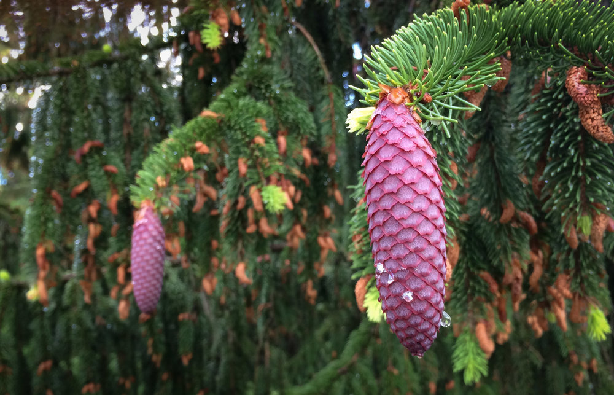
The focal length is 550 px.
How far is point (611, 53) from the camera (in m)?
0.267
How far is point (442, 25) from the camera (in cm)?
26.9
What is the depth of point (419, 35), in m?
0.264
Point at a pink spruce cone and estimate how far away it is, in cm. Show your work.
Pixel: (405, 223)
Edge pixels: (392, 90), (420, 355)
Size in pixels = sqrt((420 - 392)^2 + (355 - 90)^2) = 266 px
Real size: about 11.0 cm
Distance from the camera = focal length * real size / size in pixels = 550 * 11.0 / 266 = 22.7 cm
